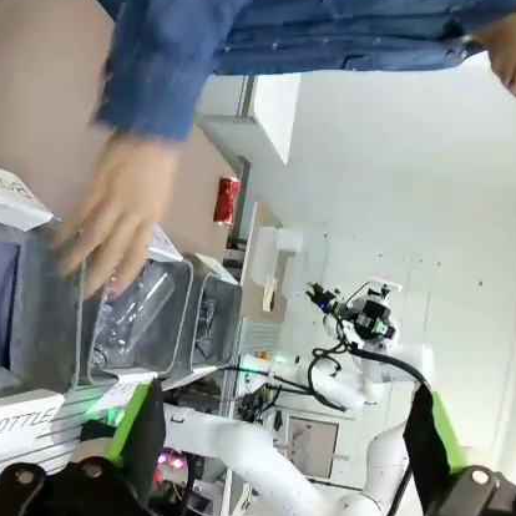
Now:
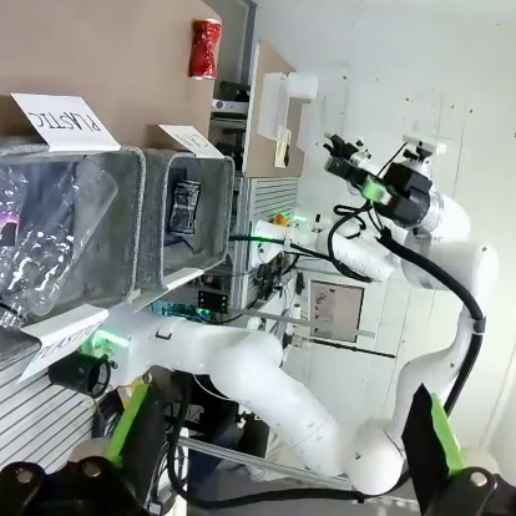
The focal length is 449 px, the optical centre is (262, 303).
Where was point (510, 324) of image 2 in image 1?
[476, 456]
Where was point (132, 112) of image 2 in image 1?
[177, 240]
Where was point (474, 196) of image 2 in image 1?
[440, 340]
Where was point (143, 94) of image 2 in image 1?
[184, 228]
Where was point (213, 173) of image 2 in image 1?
[226, 296]
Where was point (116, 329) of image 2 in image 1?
hidden
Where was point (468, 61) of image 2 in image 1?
[435, 218]
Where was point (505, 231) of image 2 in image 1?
[469, 370]
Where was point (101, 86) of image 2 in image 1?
[159, 217]
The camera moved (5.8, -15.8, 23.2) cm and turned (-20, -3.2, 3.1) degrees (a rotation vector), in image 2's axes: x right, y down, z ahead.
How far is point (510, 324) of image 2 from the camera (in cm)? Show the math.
Same point in image 1: (476, 456)
Lens distortion: too large to triangulate
Depth by eye ~ 267.8 cm
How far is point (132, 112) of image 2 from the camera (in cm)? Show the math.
Same point in image 1: (177, 240)
Lens distortion: too large to triangulate
Depth by eye ~ 70.9 cm
